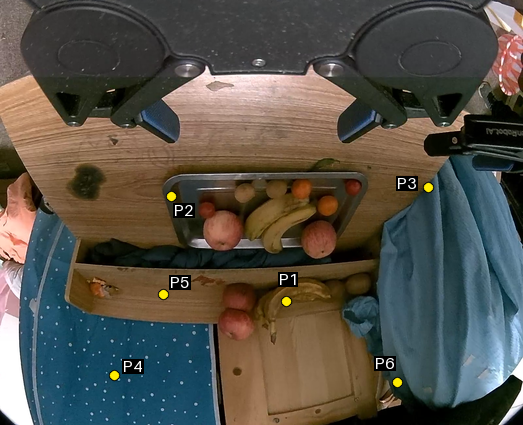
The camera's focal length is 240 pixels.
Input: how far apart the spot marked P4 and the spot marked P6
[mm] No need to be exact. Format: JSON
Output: {"value_mm": 647}
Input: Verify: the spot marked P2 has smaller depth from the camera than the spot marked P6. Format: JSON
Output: {"value": true}
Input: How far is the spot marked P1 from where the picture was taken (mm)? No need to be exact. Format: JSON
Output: {"value_mm": 465}
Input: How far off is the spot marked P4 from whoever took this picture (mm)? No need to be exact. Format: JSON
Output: {"value_mm": 358}
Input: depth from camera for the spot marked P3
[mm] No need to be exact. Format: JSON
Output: {"value_mm": 390}
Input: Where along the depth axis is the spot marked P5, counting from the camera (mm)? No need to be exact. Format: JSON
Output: {"value_mm": 479}
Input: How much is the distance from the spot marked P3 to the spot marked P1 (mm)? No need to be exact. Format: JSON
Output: {"value_mm": 362}
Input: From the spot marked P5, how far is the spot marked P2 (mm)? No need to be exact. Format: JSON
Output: {"value_mm": 271}
